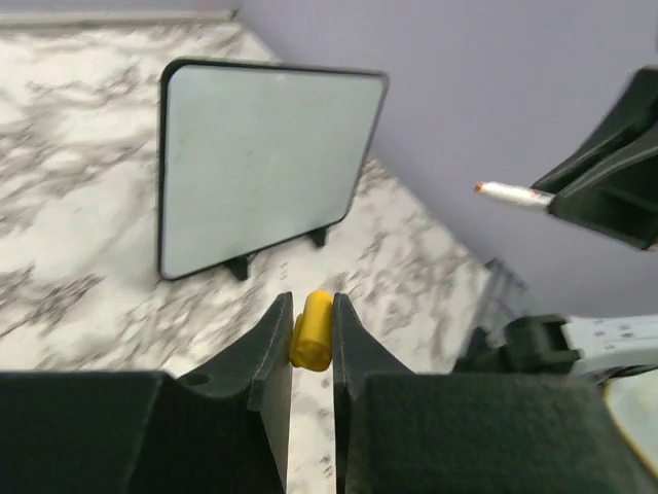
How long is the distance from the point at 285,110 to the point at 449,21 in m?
0.440

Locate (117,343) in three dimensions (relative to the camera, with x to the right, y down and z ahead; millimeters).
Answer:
(-193, 82, 360)

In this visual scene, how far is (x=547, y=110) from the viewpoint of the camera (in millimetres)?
653

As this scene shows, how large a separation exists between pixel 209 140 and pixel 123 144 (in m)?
0.206

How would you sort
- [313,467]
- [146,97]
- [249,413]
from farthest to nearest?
[146,97] > [313,467] > [249,413]

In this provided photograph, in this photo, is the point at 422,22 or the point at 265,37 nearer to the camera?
the point at 422,22

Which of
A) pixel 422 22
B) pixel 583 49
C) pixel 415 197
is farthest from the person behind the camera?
pixel 415 197

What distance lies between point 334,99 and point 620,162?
293 millimetres

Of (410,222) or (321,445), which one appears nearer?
(321,445)

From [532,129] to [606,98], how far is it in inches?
4.28

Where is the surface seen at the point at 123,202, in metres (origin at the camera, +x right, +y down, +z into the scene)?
(-0.230, -0.055, 0.441)

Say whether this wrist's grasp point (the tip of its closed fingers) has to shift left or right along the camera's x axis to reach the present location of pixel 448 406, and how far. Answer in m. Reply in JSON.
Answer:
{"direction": "right", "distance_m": 0.016}

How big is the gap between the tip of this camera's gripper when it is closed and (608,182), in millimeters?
181

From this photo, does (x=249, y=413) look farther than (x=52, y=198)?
No

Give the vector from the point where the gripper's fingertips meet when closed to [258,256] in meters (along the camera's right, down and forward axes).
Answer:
(-0.085, -0.013, 0.354)

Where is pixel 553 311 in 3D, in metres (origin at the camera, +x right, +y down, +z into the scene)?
(0.449, 0.120, 0.813)

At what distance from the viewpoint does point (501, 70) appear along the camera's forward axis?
0.660 meters

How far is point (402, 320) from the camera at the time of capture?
58.3cm

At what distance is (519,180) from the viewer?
28.53 inches

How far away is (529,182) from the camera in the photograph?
716 millimetres

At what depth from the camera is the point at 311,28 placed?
0.785 metres

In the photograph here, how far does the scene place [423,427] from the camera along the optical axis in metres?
0.031

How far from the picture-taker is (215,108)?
1.088ft

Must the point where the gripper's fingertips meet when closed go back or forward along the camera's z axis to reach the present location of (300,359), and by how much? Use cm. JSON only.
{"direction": "back", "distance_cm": 3.2}

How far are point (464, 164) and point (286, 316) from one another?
2.345ft

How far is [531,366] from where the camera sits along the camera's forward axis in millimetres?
490

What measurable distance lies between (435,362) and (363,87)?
0.379m
